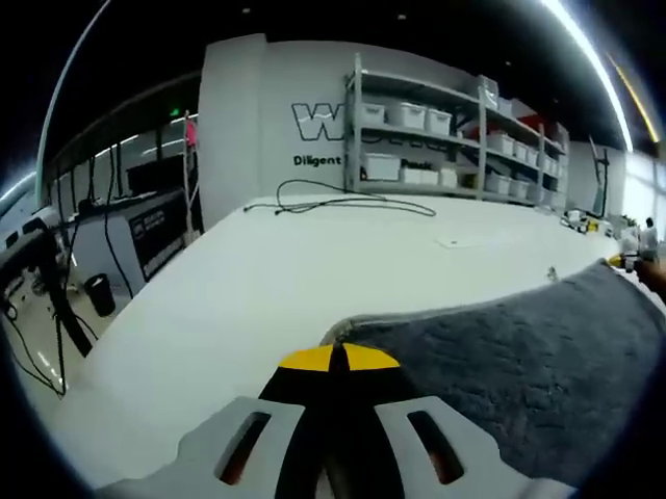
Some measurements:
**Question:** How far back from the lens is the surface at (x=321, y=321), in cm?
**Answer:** The camera is 18.2 centimeters from the surface at (x=321, y=321).

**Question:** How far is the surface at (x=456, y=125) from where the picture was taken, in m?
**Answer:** 2.385 meters from the camera.

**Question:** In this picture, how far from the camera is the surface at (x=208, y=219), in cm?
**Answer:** Its depth is about 218.2 centimeters.

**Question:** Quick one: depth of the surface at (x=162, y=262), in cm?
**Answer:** I'd estimate 154.5 centimeters.

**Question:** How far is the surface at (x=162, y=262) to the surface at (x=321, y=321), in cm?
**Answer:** The distance is about 208.5 centimeters.

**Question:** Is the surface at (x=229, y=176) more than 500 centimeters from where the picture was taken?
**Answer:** no

